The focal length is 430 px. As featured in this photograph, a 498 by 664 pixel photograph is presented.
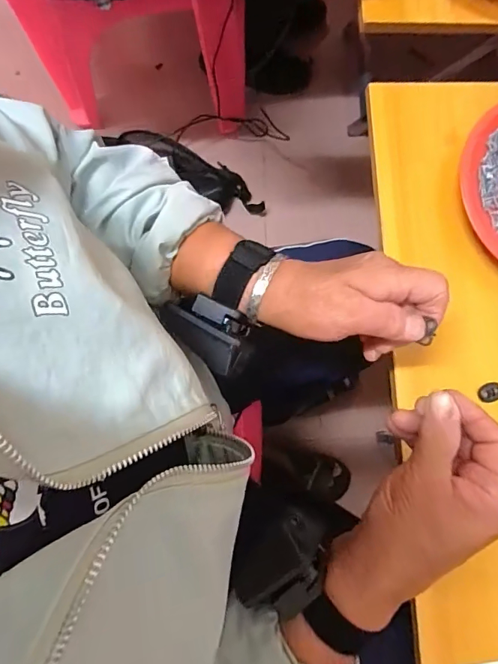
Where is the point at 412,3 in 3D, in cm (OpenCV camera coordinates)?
(17.0, -34.5, 40.1)

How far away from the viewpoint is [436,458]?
0.262 meters

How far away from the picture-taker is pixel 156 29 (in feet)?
2.721

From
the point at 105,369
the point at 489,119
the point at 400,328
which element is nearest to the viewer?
the point at 105,369

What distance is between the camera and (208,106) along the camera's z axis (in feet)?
3.375

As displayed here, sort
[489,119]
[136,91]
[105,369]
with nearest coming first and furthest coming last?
[105,369] → [489,119] → [136,91]

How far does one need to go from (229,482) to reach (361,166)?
0.853 m

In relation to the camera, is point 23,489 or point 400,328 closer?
point 23,489

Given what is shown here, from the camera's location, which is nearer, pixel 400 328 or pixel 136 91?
pixel 400 328

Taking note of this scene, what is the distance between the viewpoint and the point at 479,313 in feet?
1.226

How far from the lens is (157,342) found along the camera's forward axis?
8.75 inches

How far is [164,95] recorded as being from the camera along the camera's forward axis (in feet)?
3.295

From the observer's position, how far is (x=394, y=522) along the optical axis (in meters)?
0.259

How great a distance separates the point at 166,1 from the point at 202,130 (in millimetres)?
298

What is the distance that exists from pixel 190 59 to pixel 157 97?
0.144m

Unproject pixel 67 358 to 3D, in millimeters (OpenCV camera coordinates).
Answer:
(-79, 10, 192)

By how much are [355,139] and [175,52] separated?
1.478 ft

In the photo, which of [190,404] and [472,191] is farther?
[472,191]

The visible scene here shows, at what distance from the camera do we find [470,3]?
399 mm

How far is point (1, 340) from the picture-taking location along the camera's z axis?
175mm

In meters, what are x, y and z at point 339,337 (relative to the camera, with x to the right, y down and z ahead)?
(0.058, 0.001, 0.272)

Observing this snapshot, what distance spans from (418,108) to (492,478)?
336 mm

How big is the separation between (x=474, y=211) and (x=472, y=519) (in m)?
0.259
